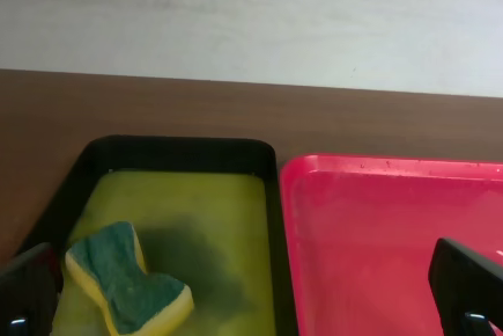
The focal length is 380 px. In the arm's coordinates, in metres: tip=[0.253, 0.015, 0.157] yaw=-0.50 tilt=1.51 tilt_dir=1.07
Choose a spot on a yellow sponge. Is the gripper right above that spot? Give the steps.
Yellow sponge: pixel (143, 300)
Where the gripper would land: below the picture
Error right in the picture ≈ -0.060 m
Error up in the picture ≈ 0.088 m
Picture right, in the arm's axes = (cos(yaw), sin(yaw)) = (cos(-0.50), sin(-0.50)) = (0.878, -0.479)
Picture up, in the arm's axes = (-sin(yaw), cos(yaw)) = (0.479, 0.878)
Move = error right · picture right + error up · picture up = -0.060 · (0.878, -0.479) + 0.088 · (0.479, 0.878) = (-0.011, 0.106) m
Target = tip + move = (0.253, 0.015) + (-0.011, 0.106) = (0.242, 0.121) m
Distance to move = √((-0.011)² + 0.106²) = 0.107 m
Lined up (within 0.02 m)? 0.107 ≥ 0.02, so no
